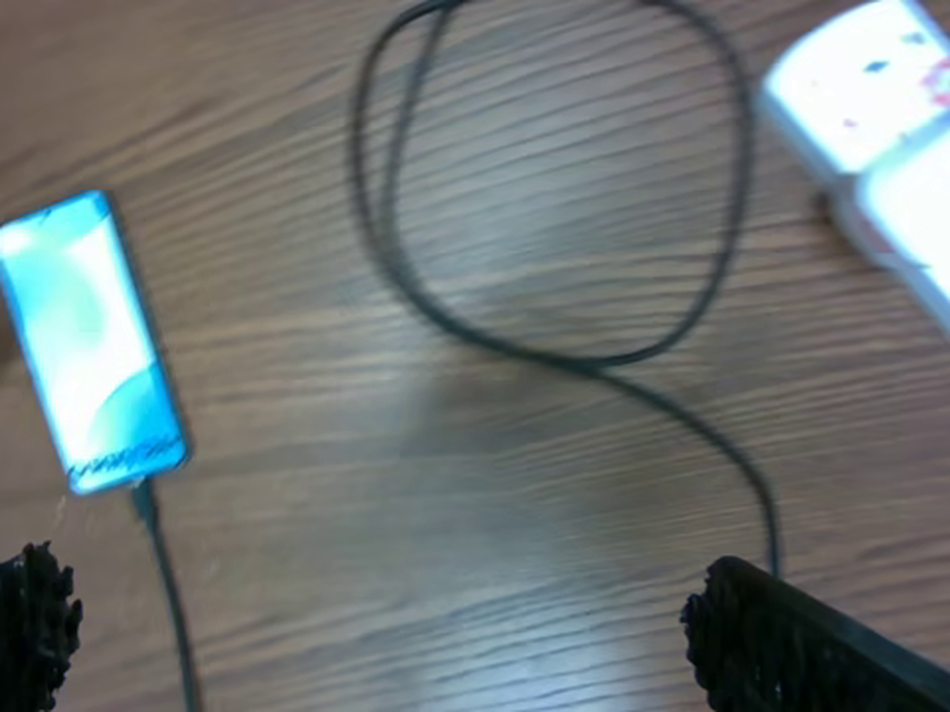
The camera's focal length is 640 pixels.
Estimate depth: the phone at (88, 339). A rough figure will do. 35 cm
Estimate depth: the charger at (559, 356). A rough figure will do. 32 cm
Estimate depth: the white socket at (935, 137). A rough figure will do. 25 cm
